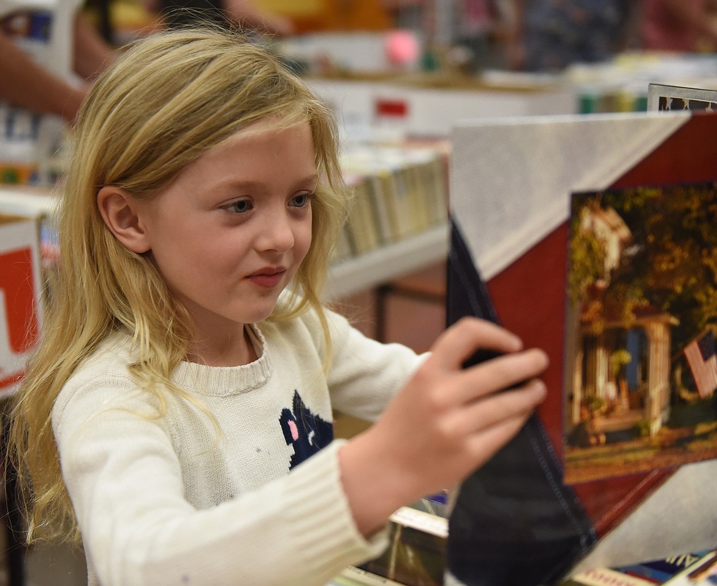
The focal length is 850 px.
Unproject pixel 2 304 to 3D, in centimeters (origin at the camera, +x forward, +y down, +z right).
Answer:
(135, 2, -56)

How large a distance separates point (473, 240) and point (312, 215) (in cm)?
46

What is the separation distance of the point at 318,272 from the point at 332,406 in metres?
0.19

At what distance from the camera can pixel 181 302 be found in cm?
94

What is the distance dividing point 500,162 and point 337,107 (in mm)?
2628

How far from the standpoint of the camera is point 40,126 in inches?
88.4

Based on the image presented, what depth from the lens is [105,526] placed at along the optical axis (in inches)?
26.8

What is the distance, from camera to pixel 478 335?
64cm

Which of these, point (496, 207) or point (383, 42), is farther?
point (383, 42)

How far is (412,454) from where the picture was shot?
0.63 meters

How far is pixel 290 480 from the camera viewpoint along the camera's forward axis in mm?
652

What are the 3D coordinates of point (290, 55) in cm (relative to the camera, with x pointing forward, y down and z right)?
(389, -108, -31)

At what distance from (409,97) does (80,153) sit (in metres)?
2.51

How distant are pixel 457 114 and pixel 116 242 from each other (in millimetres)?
2459

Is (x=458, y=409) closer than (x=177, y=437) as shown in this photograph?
Yes

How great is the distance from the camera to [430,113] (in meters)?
3.29

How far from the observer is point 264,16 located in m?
4.65

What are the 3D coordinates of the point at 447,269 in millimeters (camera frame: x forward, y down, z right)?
(674, -19, 71)

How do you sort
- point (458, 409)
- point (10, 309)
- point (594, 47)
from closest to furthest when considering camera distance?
point (458, 409) < point (10, 309) < point (594, 47)

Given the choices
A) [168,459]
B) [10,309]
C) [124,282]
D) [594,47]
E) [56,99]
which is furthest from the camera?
[594,47]

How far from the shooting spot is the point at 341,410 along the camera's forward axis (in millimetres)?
1198

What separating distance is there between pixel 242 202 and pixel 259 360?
0.78ft

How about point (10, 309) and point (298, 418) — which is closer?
point (298, 418)
